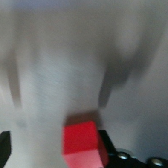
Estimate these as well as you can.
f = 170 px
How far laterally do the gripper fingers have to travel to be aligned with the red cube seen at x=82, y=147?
Something like 0.027 meters to the right.
